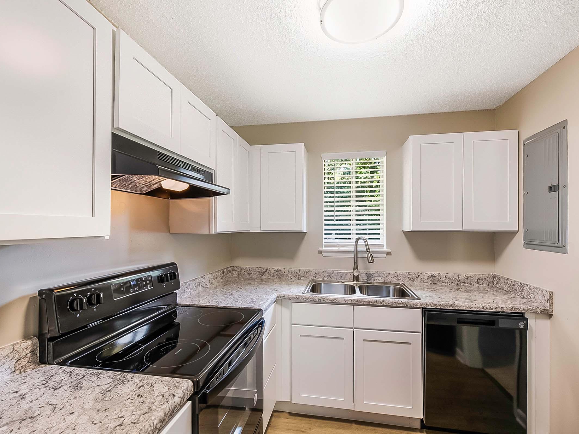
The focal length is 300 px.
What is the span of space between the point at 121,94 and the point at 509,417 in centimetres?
274

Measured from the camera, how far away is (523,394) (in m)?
1.89

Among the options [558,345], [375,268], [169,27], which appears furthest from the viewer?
[375,268]

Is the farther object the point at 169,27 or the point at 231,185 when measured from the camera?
the point at 231,185

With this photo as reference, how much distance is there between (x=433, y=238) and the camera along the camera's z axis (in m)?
2.61

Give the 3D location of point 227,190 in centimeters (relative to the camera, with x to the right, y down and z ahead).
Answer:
(-35, -15, 167)

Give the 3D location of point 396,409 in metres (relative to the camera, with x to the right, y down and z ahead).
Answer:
(0.72, 1.29, 2.01)

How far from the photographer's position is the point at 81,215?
90 centimetres

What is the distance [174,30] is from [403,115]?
1.98 meters

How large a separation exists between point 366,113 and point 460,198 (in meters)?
1.04

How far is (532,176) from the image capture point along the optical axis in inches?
80.9

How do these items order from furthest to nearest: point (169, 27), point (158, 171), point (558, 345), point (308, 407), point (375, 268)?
1. point (375, 268)
2. point (308, 407)
3. point (558, 345)
4. point (169, 27)
5. point (158, 171)

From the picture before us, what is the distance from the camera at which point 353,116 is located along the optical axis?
268 cm

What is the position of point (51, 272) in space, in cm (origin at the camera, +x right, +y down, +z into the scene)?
(-95, 22, 116)

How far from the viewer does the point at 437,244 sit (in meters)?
2.60

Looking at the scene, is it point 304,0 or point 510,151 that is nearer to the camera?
point 304,0

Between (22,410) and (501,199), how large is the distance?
280cm

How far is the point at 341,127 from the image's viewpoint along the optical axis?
278 centimetres

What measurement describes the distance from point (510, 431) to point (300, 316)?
1.47 metres

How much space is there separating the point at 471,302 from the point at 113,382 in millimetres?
2018

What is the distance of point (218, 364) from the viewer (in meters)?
1.13

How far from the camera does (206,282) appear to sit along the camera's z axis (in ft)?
7.89

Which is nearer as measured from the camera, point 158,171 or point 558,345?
point 158,171
